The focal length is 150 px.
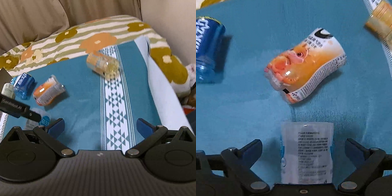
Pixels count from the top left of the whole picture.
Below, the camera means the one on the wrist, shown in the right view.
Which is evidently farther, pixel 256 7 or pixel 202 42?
pixel 256 7

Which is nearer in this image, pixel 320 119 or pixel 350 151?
pixel 350 151

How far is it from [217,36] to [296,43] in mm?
119

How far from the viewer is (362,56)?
21.9cm

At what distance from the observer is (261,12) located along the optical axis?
234 millimetres

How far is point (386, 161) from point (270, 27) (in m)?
0.236

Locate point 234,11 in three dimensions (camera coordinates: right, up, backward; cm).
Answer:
(-11.1, 16.1, -23.7)

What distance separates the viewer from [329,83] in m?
0.211

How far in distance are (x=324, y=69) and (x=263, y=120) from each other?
0.347 feet

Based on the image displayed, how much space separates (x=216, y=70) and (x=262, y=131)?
0.121 meters

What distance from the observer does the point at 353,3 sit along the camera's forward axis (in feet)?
0.784

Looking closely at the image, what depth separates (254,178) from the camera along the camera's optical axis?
2.59 inches

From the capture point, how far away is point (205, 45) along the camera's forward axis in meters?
0.170

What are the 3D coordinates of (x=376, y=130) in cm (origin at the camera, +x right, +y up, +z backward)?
(12.1, -4.8, -19.9)

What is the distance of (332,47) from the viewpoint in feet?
0.508

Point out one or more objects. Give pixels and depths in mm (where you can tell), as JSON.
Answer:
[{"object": "white printed label", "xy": [307, 153]}, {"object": "orange cartoon-label cup", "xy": [305, 66], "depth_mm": 156}, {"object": "teal cloth", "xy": [258, 112], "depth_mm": 206}, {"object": "blue cup", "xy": [201, 50], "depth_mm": 167}]

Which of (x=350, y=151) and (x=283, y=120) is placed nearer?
(x=350, y=151)

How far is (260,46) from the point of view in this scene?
0.222 metres
